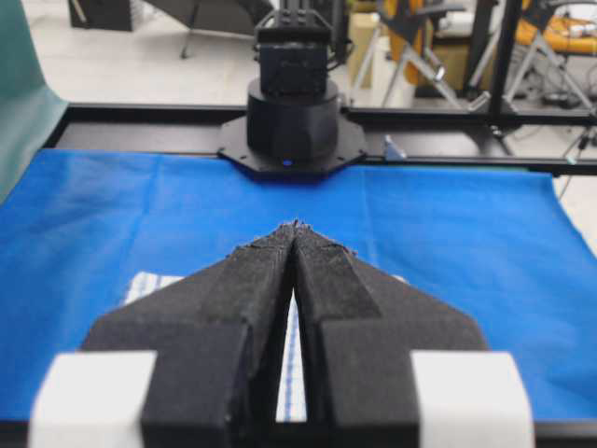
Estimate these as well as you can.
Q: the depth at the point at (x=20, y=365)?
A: 8.9 cm.
